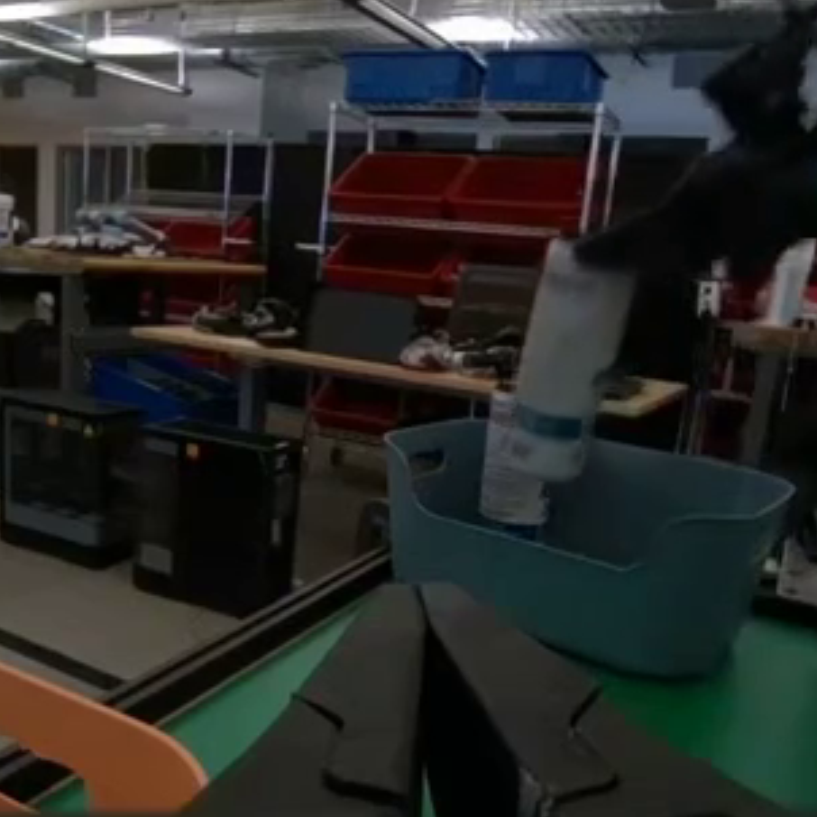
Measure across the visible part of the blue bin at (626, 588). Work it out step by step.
Actual size ≈ 24.5 cm
Edge pixels: (391, 518), (757, 579)
Apparent size = √((757 - 391)² + (579 - 518)²) = 371 px
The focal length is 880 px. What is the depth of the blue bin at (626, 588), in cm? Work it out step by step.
Depth = focal length · actual size / apparent size = 880 · 24.5 / 371 = 58.1 cm
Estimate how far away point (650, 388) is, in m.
2.67
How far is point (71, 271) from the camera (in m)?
3.38
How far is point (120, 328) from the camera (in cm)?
361.5
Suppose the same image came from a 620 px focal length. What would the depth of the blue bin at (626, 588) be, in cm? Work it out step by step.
Depth = focal length · actual size / apparent size = 620 · 24.5 / 371 = 40.9 cm
